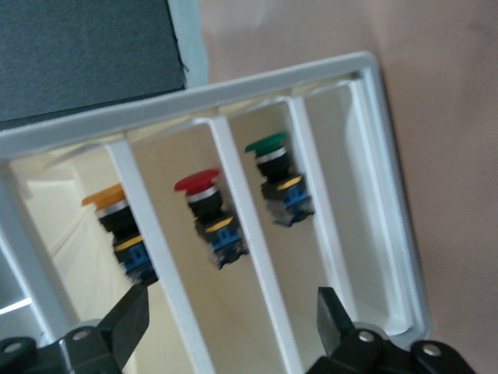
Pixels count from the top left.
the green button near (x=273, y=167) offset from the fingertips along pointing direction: 10 centimetres.
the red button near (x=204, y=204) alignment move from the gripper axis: Left: 3 centimetres; up: 4 centimetres.
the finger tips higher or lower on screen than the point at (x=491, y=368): Higher.
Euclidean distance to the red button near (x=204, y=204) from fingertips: 10 centimetres.
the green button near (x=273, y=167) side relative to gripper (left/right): Right.
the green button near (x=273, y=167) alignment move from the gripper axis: Right: 3 centimetres; up: 7 centimetres.
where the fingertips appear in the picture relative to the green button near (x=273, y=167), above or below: Below.
